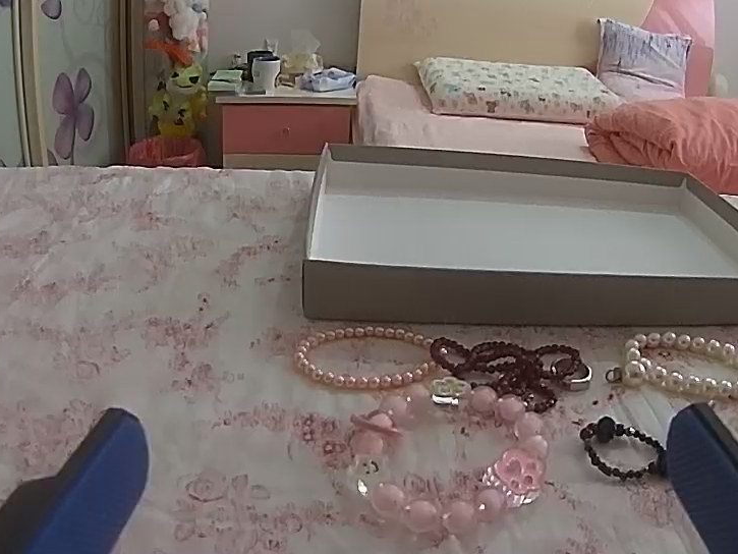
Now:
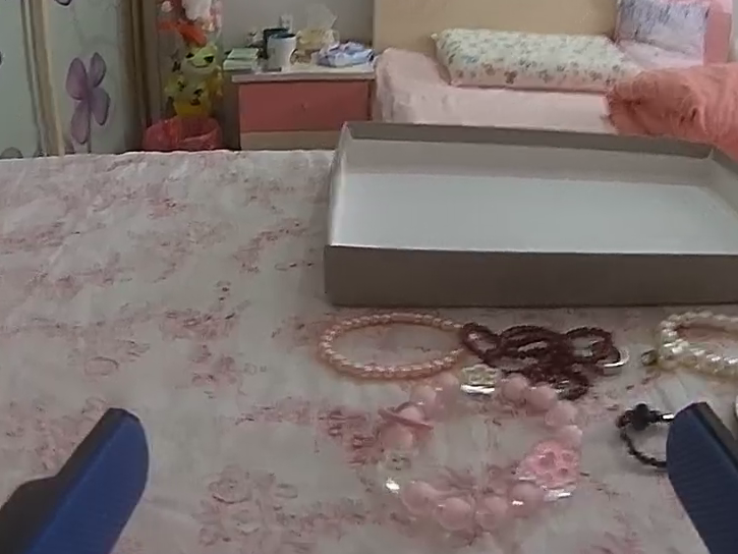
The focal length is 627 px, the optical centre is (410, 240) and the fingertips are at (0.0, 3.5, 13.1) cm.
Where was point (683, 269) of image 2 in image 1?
[653, 291]
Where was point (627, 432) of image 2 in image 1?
[591, 444]
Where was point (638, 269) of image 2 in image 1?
[609, 290]
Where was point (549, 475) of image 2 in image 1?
[514, 482]
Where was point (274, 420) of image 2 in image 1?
[249, 425]
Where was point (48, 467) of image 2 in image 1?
[34, 464]
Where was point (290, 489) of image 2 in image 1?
[263, 490]
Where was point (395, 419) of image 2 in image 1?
[366, 426]
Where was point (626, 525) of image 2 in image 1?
[589, 533]
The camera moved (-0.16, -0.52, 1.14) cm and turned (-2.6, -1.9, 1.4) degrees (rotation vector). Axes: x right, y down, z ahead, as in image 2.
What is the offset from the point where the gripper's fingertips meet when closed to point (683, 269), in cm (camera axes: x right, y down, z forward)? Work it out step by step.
Same point in image 1: (653, 291)
Lens distortion: too large to triangulate
Depth by eye ≈ 32.3 cm
Right of the camera ≈ 15.1 cm
Down from the camera ≈ 1.6 cm
Offset = (right, down, depth) - fingertips = (15.1, 1.6, 32.3) - (0.0, 3.5, 13.1) = (15.1, -1.9, 19.2) cm
Is that point where the fingertips would close? no
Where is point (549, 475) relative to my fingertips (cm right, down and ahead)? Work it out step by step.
Same point in image 1: (514, 482)
Lens distortion: noticeable, but triangulation still works here
Without the rotation = (514, 482) rotated by (2.6, 1.9, -1.4) degrees = (539, 448)
Disparity in y = 448 - 475 = -27 px
Pixels from centre = 448 - 240 = 208 px
Depth = (focal length × move down - pixels from centre × move ahead) / disparity = (627 × (-0.52) - 208 × 1.14) / (-27) = (-326.04 - 237.12) / (-27) = -563.16 / (-27) = 20.9 cm
Right of the camera ≈ 5.0 cm
Down from the camera ≈ 8.4 cm
Offset = (right, down, depth) - fingertips = (5.0, 8.4, 20.9) - (0.0, 3.5, 13.1) = (5.0, 4.9, 7.8) cm
Is that point where the fingertips would close? no
